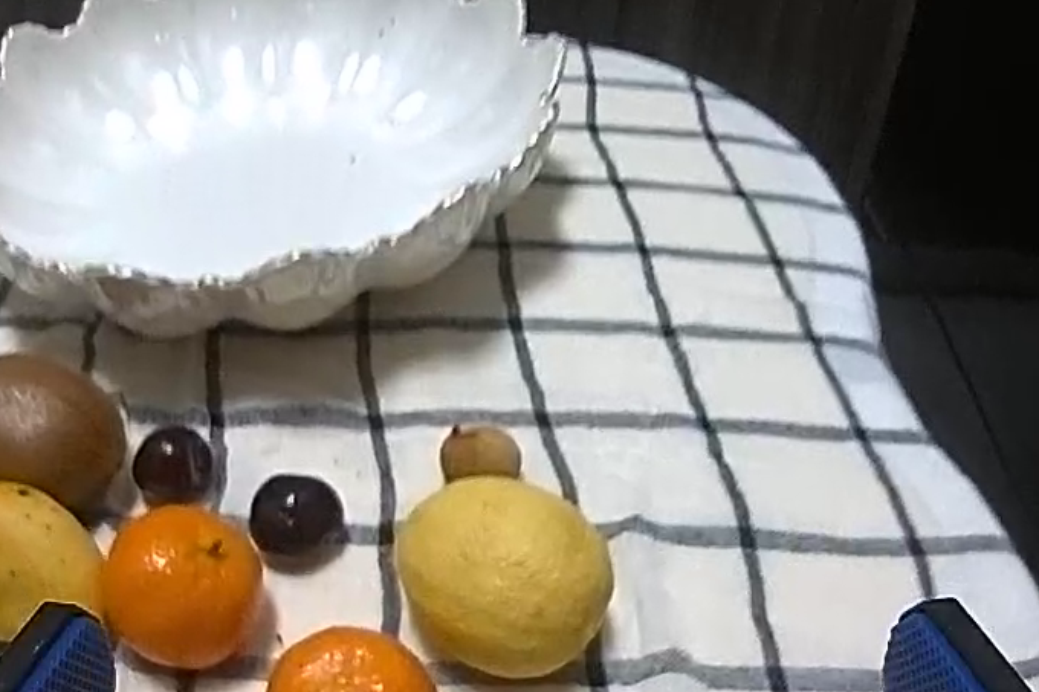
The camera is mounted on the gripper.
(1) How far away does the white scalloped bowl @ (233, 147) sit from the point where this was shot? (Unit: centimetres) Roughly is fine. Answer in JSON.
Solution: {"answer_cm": 46}
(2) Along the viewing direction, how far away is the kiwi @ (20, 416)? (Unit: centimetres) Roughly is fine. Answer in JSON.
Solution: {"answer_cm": 27}
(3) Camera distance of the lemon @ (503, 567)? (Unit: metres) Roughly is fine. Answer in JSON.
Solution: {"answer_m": 0.24}
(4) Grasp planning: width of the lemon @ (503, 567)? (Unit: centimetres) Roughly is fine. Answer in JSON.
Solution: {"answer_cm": 6}
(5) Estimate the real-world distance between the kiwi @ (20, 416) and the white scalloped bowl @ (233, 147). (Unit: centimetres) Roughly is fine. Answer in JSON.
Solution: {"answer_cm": 22}
